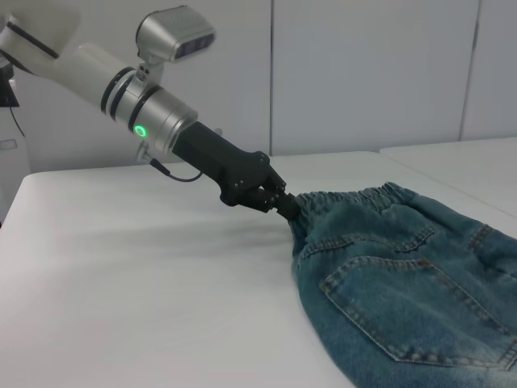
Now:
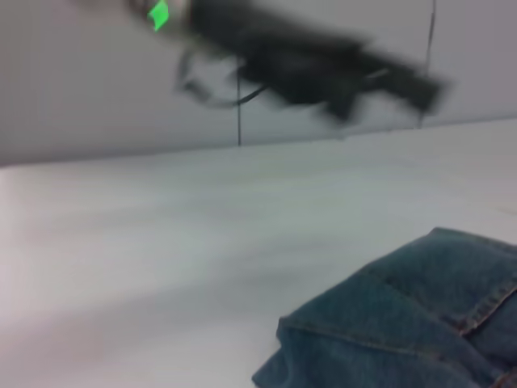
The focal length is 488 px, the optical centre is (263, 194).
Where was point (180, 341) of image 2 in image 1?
[200, 372]
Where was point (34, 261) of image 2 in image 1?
[56, 274]
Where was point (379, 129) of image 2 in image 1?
[417, 141]
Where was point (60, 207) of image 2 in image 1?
[87, 216]
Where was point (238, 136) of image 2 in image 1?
[269, 145]
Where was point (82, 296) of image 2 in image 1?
[102, 315]
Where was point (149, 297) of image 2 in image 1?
[170, 319]
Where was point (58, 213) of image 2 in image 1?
[84, 223]
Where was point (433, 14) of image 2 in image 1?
[478, 22]
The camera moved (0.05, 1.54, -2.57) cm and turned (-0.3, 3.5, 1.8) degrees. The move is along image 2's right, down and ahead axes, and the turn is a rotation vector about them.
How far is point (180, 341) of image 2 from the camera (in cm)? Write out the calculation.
Same point in image 1: (200, 372)
Lens distortion: small
Corrected for the turn = (200, 372) rotated by (0.3, -3.5, -1.8) degrees = (175, 373)
Disparity in y = 373 - 341 = 32 px
Pixels from centre = 373 - 194 = 179 px
Depth = (focal length * move down - pixels from centre * move ahead) / disparity = (488 * 1.54 - 179 * (-2.57)) / 32 = (751.52 - (-460.03)) / 32 = 1211.55 / 32 = 37.9 cm
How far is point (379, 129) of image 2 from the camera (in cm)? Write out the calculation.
Same point in image 1: (417, 141)
Lens distortion: small
Corrected for the turn = (417, 141) rotated by (0.3, -3.5, -1.8) degrees = (383, 135)
Disparity in y = 135 - 129 = 6 px, too small to triangulate
Depth by eye: about 96.7 cm
